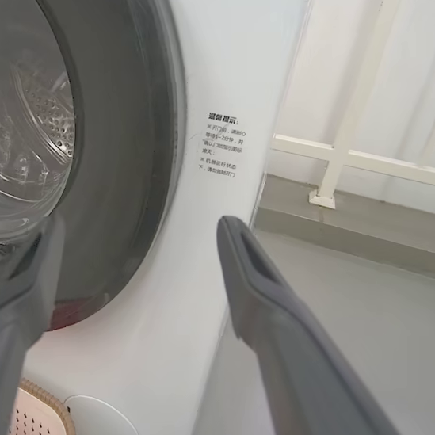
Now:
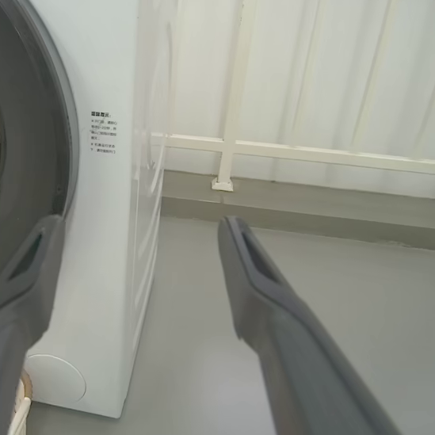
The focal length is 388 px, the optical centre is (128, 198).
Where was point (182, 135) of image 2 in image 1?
[280, 135]
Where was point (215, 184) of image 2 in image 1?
[313, 197]
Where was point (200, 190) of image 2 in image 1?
[296, 203]
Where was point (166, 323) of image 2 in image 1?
[241, 364]
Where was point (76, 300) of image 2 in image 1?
[146, 348]
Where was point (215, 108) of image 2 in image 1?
[326, 108]
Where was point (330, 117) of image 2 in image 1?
out of view
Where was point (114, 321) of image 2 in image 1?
[191, 384]
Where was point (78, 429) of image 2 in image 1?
out of view
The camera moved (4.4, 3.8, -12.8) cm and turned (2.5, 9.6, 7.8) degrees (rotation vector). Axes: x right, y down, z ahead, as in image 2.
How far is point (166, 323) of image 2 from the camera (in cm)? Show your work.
Same point in image 1: (241, 364)
Lens distortion: small
Without the rotation = (241, 364) rotated by (-2.5, -9.6, -7.8) degrees = (197, 365)
Shift in y = 365 − 323 = 42 px
Pixels from centre = 365 − 198 = 167 px
Depth = (focal length × move down − pixels from centre × move ahead) ÷ shift = (388 × 3.8 − 167 × (-12.8)) ÷ 42 = (1474.4 − (-2137.6)) ÷ 42 = 3612 ÷ 42 = 86.0 cm
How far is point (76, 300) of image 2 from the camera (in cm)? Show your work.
Same point in image 1: (146, 348)
Lens distortion: small
Without the rotation = (146, 348) rotated by (-2.5, -9.6, -7.8) degrees = (103, 369)
Shift in y = 369 − 300 = 69 px
Pixels from centre = 369 − 198 = 171 px
Depth = (focal length × move down − pixels from centre × move ahead) ÷ shift = (388 × 3.8 − 171 × (-12.8)) ÷ 69 = (1474.4 − (-2188.8)) ÷ 69 = 3663.2 ÷ 69 = 53.1 cm
